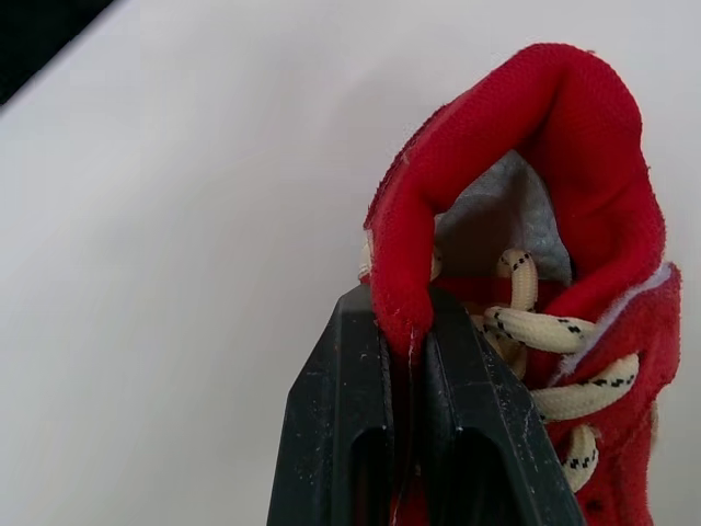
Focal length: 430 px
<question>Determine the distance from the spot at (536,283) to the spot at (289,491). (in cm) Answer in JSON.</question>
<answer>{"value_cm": 6.5}</answer>
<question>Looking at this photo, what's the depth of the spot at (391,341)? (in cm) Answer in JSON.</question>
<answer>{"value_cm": 6.7}</answer>
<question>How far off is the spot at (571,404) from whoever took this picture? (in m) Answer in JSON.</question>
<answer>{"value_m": 0.074}</answer>
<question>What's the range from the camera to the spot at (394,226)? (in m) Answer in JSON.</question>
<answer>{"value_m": 0.074}</answer>
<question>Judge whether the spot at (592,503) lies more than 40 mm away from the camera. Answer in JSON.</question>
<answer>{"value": true}</answer>
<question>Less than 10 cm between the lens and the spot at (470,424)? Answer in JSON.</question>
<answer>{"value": true}</answer>
